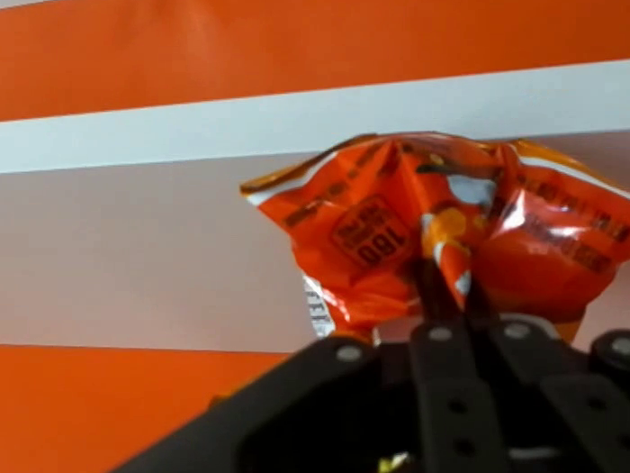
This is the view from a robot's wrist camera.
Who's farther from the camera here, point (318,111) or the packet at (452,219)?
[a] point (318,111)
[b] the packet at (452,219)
a

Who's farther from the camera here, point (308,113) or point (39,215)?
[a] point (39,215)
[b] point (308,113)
a

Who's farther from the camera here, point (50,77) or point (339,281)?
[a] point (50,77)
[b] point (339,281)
a

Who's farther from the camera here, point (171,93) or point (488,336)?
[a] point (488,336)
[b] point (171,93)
b

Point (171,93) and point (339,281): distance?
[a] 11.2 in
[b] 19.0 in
b

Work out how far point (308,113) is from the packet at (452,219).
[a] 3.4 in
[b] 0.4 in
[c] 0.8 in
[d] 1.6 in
a

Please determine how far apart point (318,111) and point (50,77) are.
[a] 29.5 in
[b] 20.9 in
b

